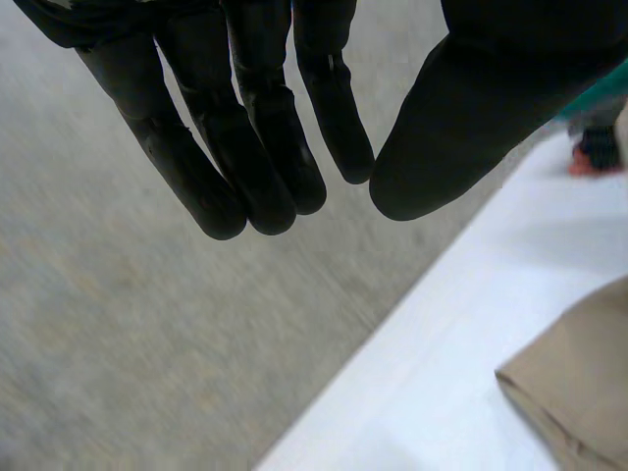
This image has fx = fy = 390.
Can you tell how far the shorts at (579, 393) is from the camera?
roughly 39.7 cm

What's the range from the camera to point (368, 318)?
roughly 78.5 cm

Looking at this photo, what's the depth of point (99, 115)?
roughly 62.9 cm

How far from the camera would you say point (446, 346) is?
roughly 61.2 cm

